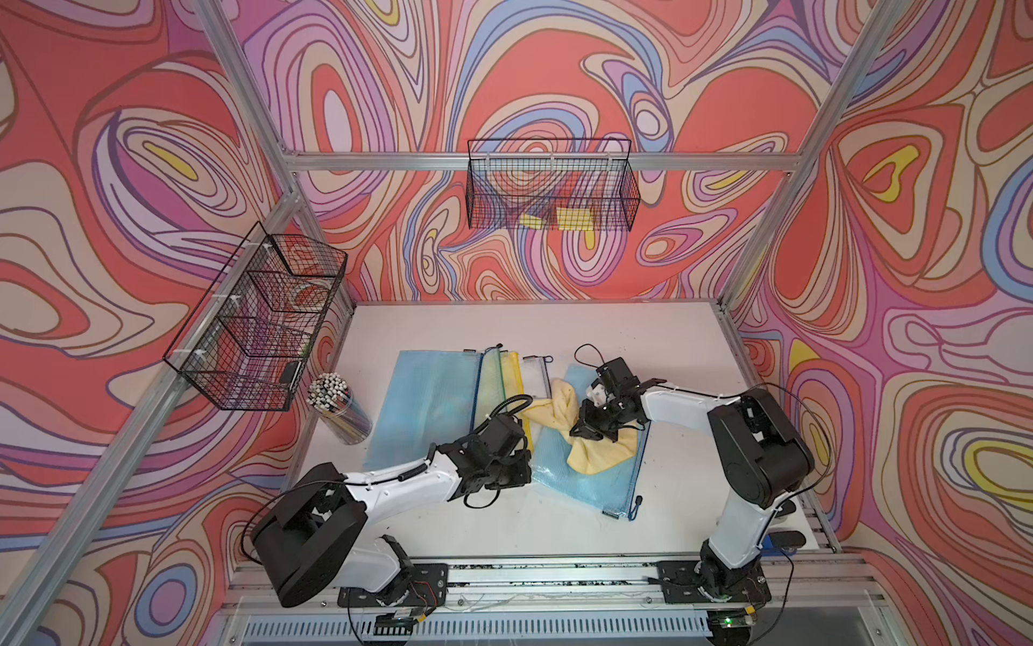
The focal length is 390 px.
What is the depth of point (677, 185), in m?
0.994
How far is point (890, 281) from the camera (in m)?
0.708
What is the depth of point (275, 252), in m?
0.850
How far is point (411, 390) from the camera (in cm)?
102.8
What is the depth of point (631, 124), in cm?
88.3
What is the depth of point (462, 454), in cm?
64.5
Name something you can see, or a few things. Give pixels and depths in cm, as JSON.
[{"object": "green zip document bag", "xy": [490, 392], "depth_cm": 101.2}, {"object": "clear pencil holder cup", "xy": [330, 395], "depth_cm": 80.9}, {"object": "yellow sponge in basket", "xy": [577, 215], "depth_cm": 93.0}, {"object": "blue document bag", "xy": [427, 400], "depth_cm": 101.3}, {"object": "yellow document bag", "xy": [511, 374], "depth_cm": 105.2}]
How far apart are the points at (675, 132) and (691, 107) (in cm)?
5.4
